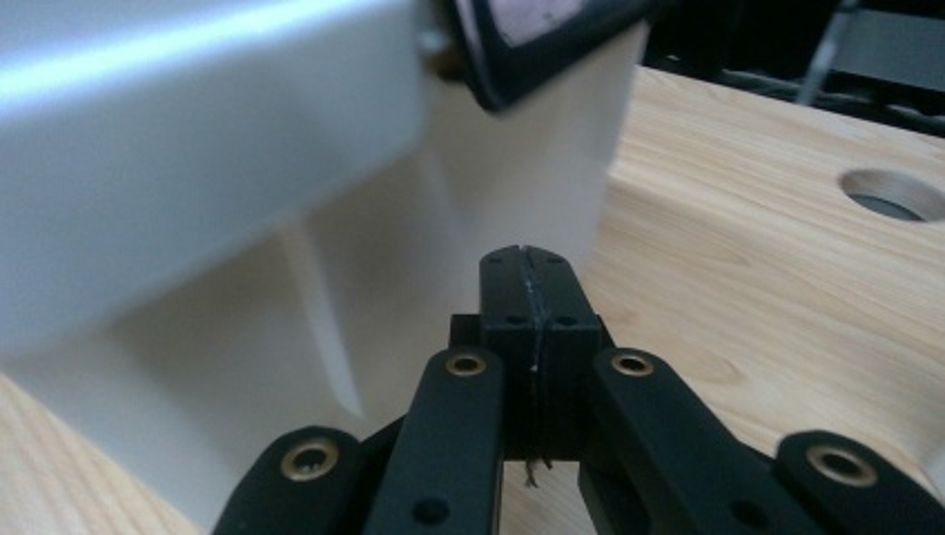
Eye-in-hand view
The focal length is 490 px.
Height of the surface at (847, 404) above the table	0.0 cm.
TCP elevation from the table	6.2 cm.
